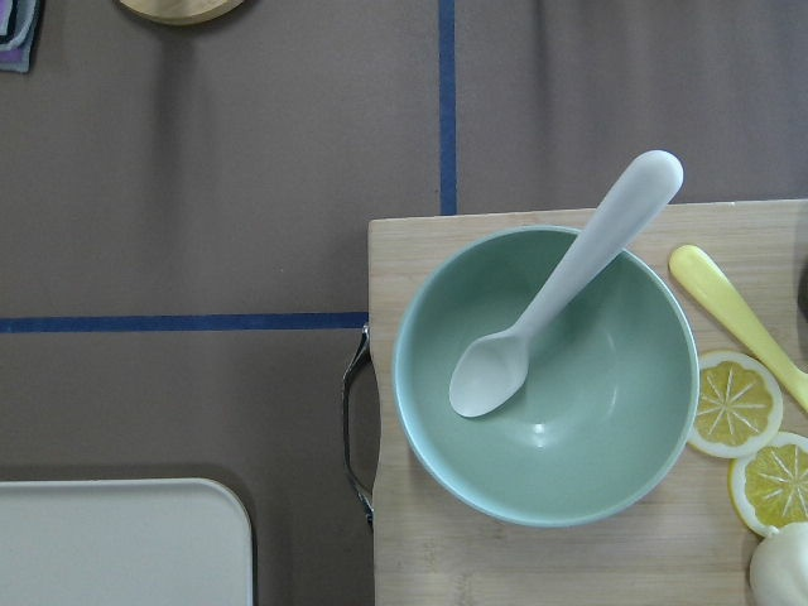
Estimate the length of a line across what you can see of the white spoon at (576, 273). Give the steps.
Actual size ~ 15.9 cm
Edges: (455, 411), (677, 159)
Apparent size = sqrt((677 - 455)**2 + (411 - 159)**2) = 336 px
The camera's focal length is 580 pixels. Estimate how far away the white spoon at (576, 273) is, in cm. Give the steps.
Distance = focal length * actual size / apparent size = 580 * 15.9 / 336 = 27.4 cm
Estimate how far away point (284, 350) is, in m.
0.363
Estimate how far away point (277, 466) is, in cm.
35.7
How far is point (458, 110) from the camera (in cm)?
36.5
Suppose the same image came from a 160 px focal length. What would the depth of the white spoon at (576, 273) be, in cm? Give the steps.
Distance = focal length * actual size / apparent size = 160 * 15.9 / 336 = 7.6 cm
